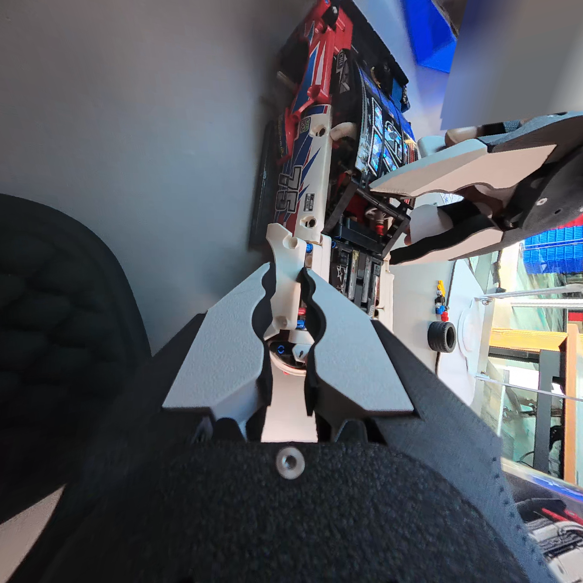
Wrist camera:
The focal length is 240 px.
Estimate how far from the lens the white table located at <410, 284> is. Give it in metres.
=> ~0.322 metres
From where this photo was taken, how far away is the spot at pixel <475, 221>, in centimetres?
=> ~19.3 centimetres
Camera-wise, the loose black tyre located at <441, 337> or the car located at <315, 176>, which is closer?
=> the car
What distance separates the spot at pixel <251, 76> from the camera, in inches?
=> ~7.2 inches
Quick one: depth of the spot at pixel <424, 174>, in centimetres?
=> ~15.0 centimetres
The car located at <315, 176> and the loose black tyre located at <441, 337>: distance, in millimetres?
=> ~291 millimetres
